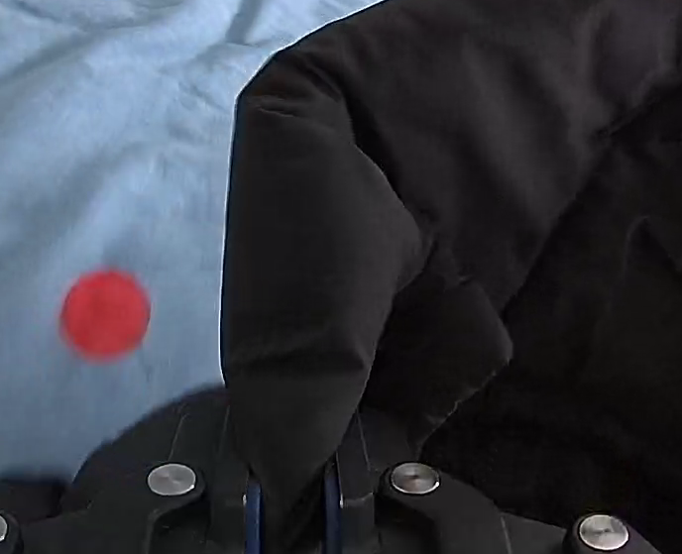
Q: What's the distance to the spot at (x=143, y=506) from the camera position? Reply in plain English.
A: It's about 7.1 cm away.
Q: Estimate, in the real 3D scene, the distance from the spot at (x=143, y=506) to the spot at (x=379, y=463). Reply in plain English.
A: Just about 3.4 cm.
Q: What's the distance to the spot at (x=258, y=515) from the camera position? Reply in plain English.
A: Depth: 7.8 cm.
